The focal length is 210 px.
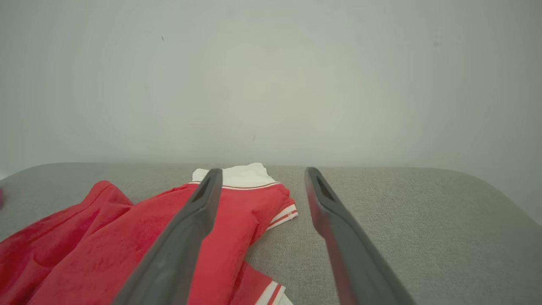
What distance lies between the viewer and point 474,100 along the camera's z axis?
404 mm

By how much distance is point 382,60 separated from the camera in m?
0.394

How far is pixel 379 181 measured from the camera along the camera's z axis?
0.318 m

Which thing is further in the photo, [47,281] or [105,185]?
[105,185]

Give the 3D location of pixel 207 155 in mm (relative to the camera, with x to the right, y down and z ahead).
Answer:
(-167, 9, 544)

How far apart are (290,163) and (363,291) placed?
0.476 metres

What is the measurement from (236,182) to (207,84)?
0.842ft

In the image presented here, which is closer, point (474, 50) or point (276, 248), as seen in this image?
point (276, 248)

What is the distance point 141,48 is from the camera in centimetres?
42.8

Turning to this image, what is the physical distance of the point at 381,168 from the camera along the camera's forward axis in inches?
14.09

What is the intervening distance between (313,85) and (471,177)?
333mm

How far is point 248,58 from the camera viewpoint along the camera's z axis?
1.370 ft

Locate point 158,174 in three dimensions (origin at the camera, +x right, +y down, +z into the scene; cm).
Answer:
(-18.6, 3.8, 33.8)

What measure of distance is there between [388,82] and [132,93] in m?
0.568

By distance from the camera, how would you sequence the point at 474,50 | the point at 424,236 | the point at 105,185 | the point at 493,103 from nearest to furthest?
the point at 424,236
the point at 105,185
the point at 474,50
the point at 493,103

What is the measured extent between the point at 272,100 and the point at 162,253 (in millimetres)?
421

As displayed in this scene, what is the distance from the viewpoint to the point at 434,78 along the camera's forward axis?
397 mm

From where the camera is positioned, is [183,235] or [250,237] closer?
[183,235]

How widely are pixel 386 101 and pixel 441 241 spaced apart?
29.6 cm

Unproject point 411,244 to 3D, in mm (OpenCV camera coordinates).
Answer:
(153, 101, 222)

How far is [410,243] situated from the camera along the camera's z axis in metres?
0.223

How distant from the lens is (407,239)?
8.96 inches

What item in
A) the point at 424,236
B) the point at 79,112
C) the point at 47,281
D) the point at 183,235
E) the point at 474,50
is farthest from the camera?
the point at 79,112
